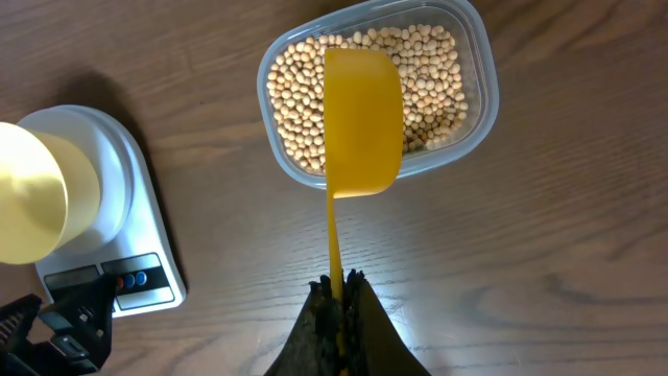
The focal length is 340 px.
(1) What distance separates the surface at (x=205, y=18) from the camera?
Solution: Around 31.9 centimeters.
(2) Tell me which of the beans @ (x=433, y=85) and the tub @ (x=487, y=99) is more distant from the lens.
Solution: The beans.
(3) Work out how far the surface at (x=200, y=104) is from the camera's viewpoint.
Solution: Around 32.9 centimeters.
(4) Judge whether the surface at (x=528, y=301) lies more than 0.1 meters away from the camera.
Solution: Yep.
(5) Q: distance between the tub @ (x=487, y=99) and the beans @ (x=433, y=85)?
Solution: Around 4.9 centimeters.
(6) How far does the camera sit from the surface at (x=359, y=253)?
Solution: Around 32.1 centimeters.
